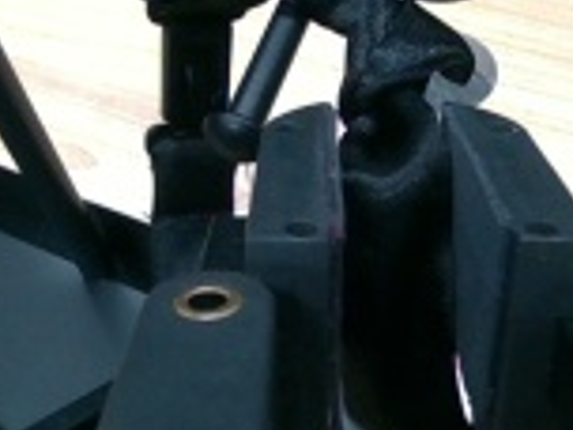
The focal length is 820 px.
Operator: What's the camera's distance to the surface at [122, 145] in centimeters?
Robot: 33.4 centimeters
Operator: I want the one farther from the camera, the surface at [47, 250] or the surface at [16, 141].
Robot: The surface at [47, 250]
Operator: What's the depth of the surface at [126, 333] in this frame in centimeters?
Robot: 28.1 centimeters
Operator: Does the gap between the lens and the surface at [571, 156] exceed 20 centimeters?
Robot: Yes
